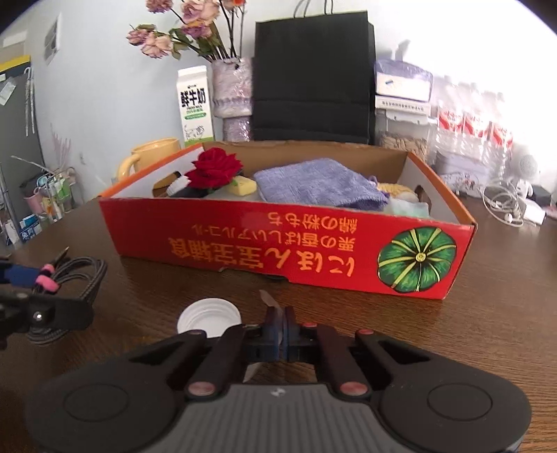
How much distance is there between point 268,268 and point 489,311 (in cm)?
19.9

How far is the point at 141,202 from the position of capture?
191 mm

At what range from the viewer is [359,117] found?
16.68 inches

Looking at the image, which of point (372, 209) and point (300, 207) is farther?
point (372, 209)

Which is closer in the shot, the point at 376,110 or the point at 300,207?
the point at 300,207

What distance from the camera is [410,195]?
228mm

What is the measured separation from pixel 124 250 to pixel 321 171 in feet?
0.745

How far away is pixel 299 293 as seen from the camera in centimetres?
19.9

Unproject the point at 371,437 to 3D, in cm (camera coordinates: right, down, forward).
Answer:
(1.8, 3.6, 3.8)

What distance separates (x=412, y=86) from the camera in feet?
1.093

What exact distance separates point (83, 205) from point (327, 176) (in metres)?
0.467

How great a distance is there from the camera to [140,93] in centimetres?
75.9

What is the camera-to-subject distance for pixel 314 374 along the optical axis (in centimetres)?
14.2

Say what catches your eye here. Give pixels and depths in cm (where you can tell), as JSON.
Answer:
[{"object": "thin translucent strip", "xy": [266, 300]}, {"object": "cap", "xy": [209, 317], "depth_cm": 16.6}]

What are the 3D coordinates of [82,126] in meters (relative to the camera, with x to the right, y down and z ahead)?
(-1.143, -0.725, 1.043)

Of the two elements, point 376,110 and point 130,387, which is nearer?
point 130,387

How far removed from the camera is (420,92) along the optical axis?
33.4 centimetres

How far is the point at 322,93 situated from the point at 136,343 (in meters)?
0.503
